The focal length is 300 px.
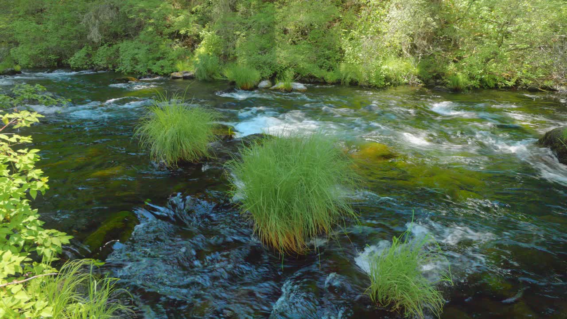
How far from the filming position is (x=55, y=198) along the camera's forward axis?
4363 millimetres

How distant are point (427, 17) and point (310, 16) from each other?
516 cm

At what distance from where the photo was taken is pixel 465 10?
13.3m

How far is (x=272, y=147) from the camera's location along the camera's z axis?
4.04m

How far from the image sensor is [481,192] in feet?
15.6

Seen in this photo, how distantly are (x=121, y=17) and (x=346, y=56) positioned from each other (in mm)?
14784

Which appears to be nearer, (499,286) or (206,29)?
(499,286)

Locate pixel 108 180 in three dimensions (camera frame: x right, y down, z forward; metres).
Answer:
(-2.85, 0.35, 4.96)

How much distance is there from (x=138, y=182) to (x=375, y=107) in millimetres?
7775

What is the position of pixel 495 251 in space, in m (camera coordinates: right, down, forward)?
(2.38, 1.04, 3.41)

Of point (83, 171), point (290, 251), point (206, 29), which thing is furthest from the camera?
point (206, 29)

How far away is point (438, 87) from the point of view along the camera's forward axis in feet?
42.9

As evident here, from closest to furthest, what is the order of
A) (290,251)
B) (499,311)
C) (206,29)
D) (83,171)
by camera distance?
(499,311)
(290,251)
(83,171)
(206,29)

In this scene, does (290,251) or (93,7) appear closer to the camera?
(290,251)

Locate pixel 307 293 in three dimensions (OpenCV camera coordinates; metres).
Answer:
(0.23, 1.28, 2.89)

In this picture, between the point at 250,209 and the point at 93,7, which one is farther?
the point at 93,7

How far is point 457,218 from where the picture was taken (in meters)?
4.03

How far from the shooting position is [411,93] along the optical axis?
12172 millimetres

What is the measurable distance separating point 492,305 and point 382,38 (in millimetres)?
13609

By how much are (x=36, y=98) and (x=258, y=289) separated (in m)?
6.46

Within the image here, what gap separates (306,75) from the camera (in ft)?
48.5

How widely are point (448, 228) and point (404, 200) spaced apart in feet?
2.62

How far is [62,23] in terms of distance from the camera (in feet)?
68.5
